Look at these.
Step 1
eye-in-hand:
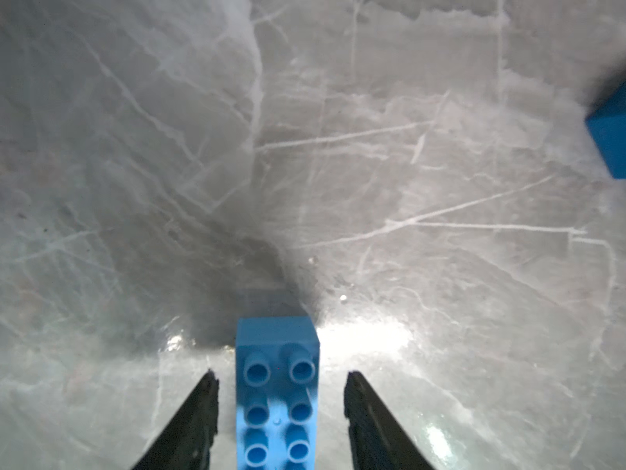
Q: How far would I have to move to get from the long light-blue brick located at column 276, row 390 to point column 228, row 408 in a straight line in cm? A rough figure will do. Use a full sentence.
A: The long light-blue brick located at column 276, row 390 and point column 228, row 408 sit about 4 centimetres from each other.
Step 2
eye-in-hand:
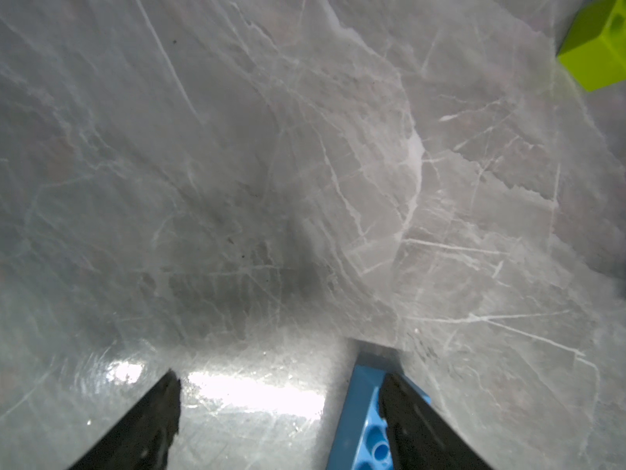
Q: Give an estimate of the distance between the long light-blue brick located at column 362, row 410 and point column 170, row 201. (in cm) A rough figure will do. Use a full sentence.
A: The 3D distance between the long light-blue brick located at column 362, row 410 and point column 170, row 201 comes to 12 centimetres.
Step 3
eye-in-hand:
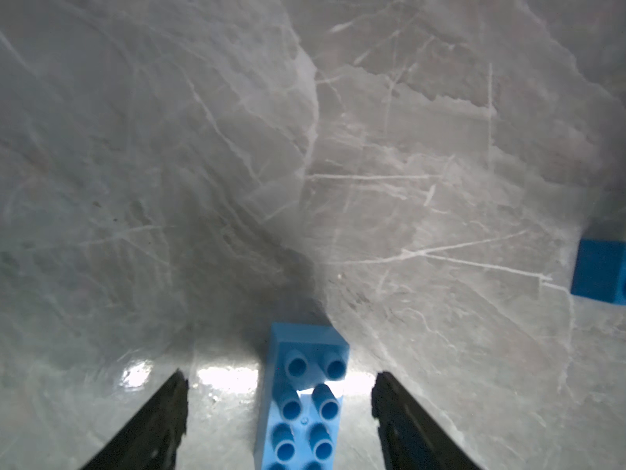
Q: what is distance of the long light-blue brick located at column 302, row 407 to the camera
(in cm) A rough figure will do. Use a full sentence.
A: In camera coordinates, the long light-blue brick located at column 302, row 407 has a depth of 10 centimetres.
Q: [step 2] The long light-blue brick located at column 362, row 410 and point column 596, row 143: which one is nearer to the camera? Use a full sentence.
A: For the long light-blue brick located at column 362, row 410 versus point column 596, row 143, closer to the camera is the long light-blue brick located at column 362, row 410.
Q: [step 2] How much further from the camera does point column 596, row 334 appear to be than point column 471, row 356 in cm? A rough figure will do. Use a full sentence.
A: Behind point column 471, row 356, at a greater camera distance, sits point column 596, row 334, by 3 centimetres.
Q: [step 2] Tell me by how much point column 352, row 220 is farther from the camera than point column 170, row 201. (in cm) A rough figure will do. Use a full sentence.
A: Measured from the camera, point column 352, row 220 sits behind point column 170, row 201 by 3 centimetres.
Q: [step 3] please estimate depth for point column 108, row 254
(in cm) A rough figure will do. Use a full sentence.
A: The estimated depth of point column 108, row 254 from the camera is 10 centimetres.
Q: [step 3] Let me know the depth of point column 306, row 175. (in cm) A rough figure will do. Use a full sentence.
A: The camera depth at point column 306, row 175 is 12 centimetres.
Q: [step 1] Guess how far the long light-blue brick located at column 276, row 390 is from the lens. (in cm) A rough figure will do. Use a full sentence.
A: The distance between the camera and the long light-blue brick located at column 276, row 390 comes out to 9 centimetres.
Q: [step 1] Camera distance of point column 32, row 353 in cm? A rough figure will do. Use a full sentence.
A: Point column 32, row 353 lies at roughly 9 centimetres from the camera.
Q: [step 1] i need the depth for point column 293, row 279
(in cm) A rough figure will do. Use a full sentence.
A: The photo places point column 293, row 279 at a depth of 11 centimetres.
